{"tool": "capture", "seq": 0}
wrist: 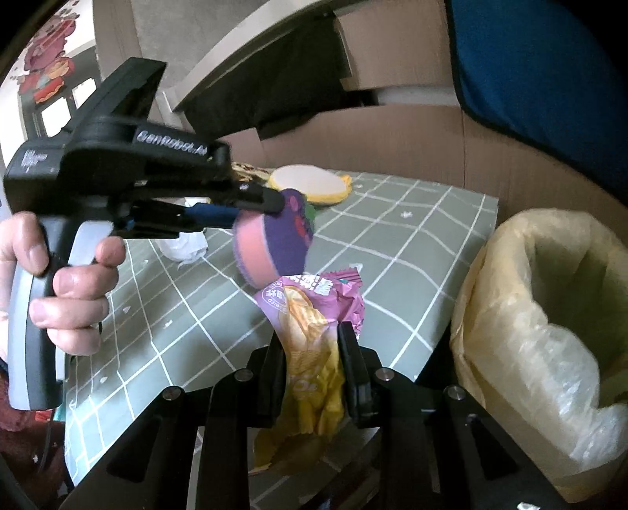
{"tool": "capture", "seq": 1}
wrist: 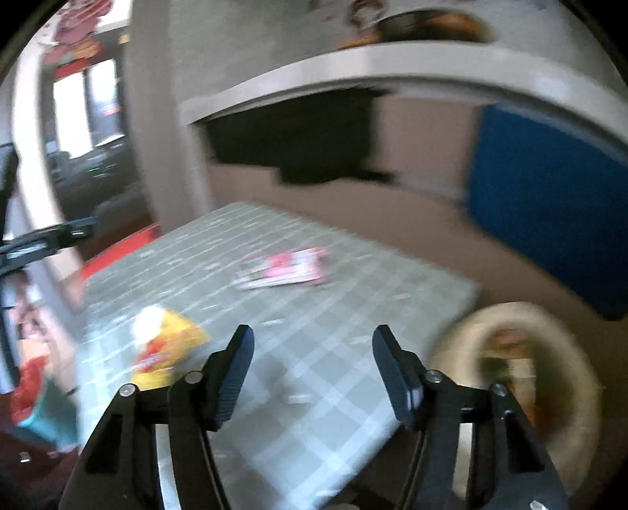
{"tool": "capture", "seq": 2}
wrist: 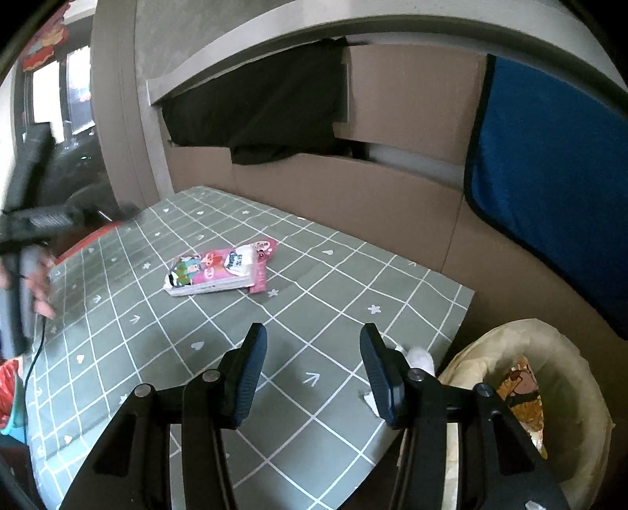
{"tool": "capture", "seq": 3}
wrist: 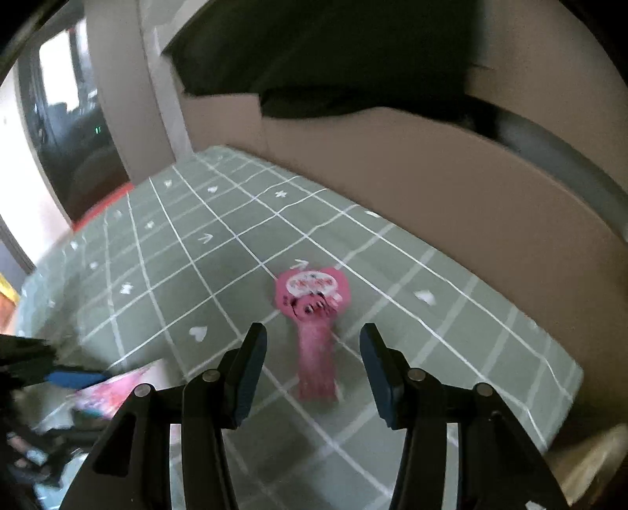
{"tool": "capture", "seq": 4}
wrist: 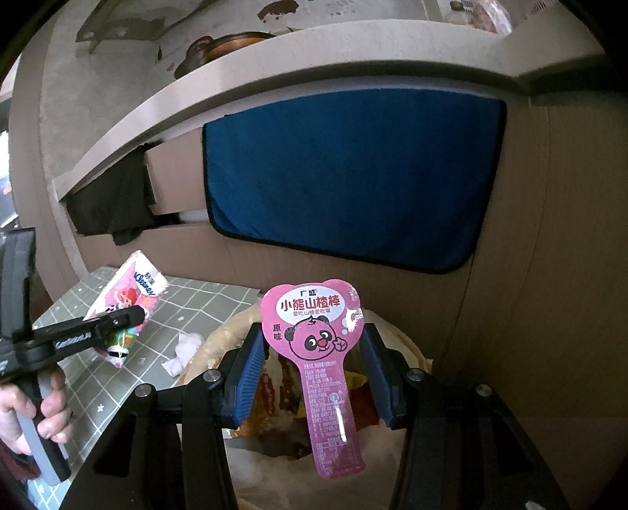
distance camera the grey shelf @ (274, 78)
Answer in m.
0.208
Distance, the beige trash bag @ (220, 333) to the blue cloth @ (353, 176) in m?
0.235
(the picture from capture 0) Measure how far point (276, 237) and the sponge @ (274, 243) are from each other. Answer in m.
0.006
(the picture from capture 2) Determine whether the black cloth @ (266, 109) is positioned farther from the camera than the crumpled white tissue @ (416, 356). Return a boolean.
True
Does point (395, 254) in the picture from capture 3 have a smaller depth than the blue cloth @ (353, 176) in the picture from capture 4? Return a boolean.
True
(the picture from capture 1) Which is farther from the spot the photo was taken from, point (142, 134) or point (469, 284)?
point (142, 134)
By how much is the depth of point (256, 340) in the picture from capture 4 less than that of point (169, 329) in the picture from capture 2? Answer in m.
0.116
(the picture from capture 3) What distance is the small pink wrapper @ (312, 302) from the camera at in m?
0.154
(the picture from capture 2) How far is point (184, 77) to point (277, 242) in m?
0.489
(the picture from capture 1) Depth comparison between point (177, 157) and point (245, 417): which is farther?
point (177, 157)
